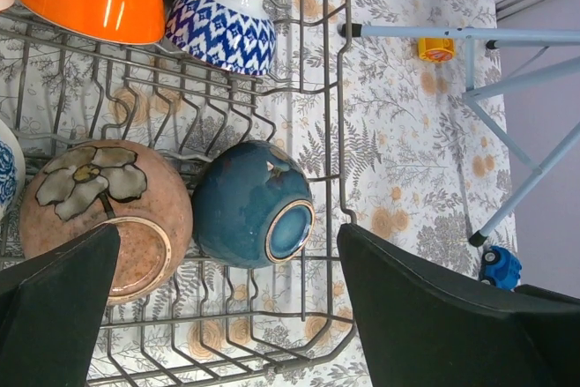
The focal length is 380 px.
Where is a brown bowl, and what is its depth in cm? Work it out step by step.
Location: (110, 182)
Edges: (37, 174), (183, 256)
Size in pixels = √((183 - 37)² + (256 - 174)²) = 167 px
True size ≈ 11.7 cm
Depth = focal length × true size / size in pixels = 380 × 11.7 / 167 = 26.6 cm
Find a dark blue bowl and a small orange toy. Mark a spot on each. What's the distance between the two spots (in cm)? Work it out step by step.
Dark blue bowl: pixel (253, 210), depth ≈ 30.6 cm
Small orange toy: pixel (435, 48), depth ≈ 57.9 cm
Offset in the image plane ≈ 37.1 cm
Depth offset = 57.9 - 30.6 = 27.3 cm
Straight-line distance = √(offset in the image plane² + depth offset²) = √(37.1² + 27.3²) = 46.1 cm
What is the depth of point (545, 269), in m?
0.72
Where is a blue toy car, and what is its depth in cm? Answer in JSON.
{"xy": [499, 265], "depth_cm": 61.2}
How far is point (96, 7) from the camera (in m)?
0.27
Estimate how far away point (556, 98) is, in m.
0.71
